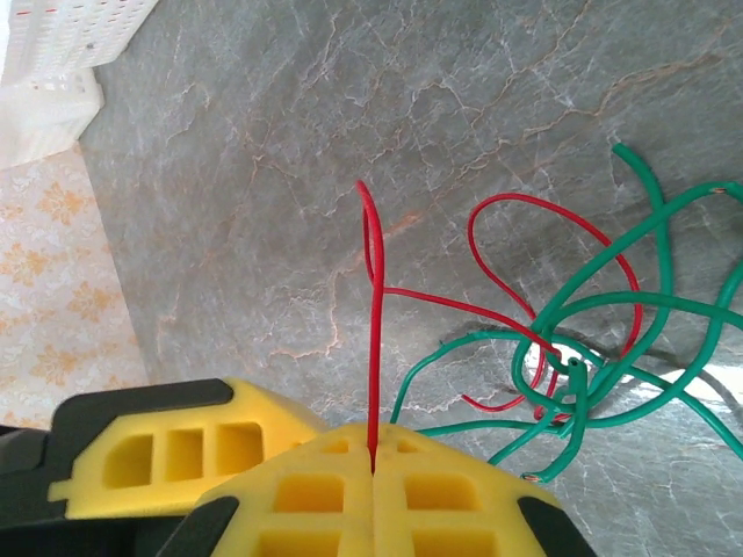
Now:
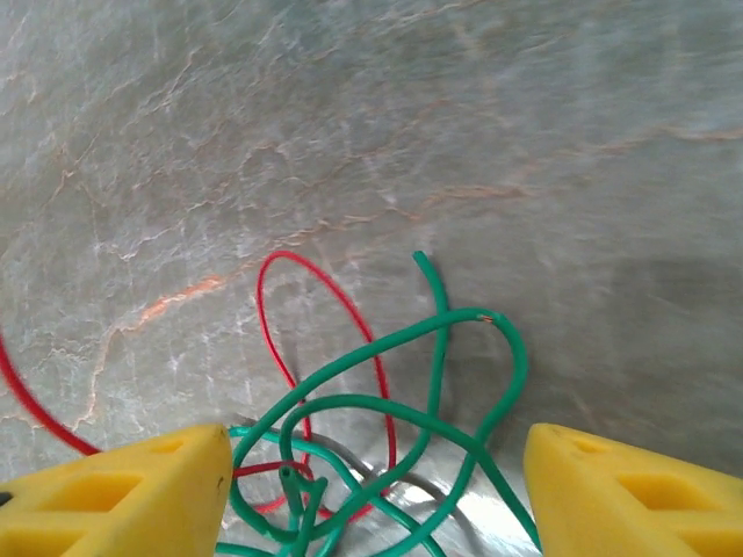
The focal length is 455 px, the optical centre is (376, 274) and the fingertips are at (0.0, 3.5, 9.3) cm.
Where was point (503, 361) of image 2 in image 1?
[720, 226]
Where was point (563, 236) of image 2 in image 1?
out of view
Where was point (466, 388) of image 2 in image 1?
[682, 258]
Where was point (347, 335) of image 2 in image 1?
[551, 235]
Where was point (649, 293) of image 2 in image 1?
out of view
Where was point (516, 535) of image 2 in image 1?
out of view
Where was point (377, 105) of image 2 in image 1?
[534, 12]
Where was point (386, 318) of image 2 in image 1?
[587, 213]
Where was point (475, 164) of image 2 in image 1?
[656, 42]
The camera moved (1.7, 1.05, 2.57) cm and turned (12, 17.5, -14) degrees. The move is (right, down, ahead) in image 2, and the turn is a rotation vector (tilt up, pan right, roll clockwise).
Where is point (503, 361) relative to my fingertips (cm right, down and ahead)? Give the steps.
In image 1: (720, 226)
Lens distortion: small, but the parallax is too slight for a reliable depth
Depth ≈ 11.4 cm
Right of the camera = (x - centre x) · depth / focal length = (503 - 376) · 11.4 / 455 = 3.2 cm
Down from the camera = (y - centre y) · depth / focal length = (361 - 274) · 11.4 / 455 = 2.2 cm
From the fingertips = (right, down, depth) - fingertips = (3.2, 2.2, 11.4) - (0.0, 3.5, 9.3) = (3.2, -1.3, 2.1) cm
If I closed now, would that point be between the fingertips? no
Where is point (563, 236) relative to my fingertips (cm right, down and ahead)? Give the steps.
In image 1: out of view, so can't triangulate
Depth ≈ 10.9 cm
Right of the camera = (x - centre x) · depth / focal length = (563 - 376) · 10.9 / 455 = 4.5 cm
Down from the camera = (y - centre y) · depth / focal length = (236 - 274) · 10.9 / 455 = -0.9 cm
From the fingertips = (right, down, depth) - fingertips = (4.5, -0.9, 10.9) - (0.0, 3.5, 9.3) = (4.5, -4.4, 1.6) cm
If I closed now, would that point be between the fingertips? no
